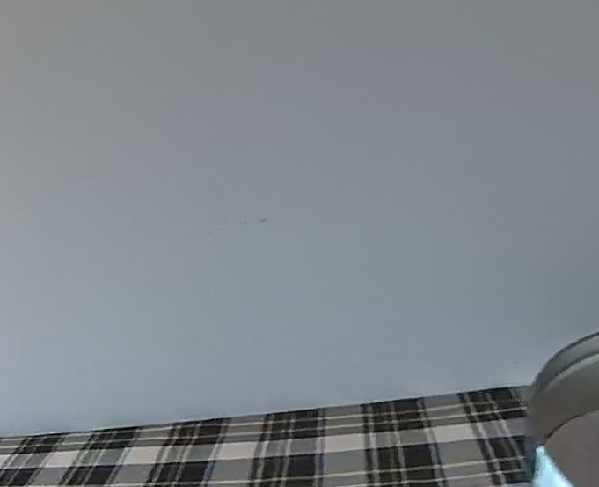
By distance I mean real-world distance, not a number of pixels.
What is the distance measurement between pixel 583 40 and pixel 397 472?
321mm

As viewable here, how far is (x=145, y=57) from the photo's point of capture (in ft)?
1.149

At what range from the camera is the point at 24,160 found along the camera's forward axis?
0.366 m

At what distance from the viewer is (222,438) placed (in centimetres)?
35.4

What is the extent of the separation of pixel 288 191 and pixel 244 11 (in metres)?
0.129

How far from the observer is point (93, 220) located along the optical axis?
371 millimetres

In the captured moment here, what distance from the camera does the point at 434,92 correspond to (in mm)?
345

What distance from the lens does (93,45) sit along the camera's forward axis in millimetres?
350

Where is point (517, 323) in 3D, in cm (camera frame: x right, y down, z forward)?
(15.8, 5.5, 36.7)

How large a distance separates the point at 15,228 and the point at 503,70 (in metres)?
0.365

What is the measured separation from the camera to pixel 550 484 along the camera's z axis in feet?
0.536

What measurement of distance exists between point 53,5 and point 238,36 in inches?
5.80

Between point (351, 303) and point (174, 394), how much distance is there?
0.148 m

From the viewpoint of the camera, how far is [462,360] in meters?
0.373

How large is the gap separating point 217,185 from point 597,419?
28.9 cm

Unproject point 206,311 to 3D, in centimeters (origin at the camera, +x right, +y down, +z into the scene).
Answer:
(-6.6, 4.6, 37.6)

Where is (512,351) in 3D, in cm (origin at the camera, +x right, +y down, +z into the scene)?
(15.6, 7.6, 37.1)

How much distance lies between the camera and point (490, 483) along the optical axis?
10.31 inches
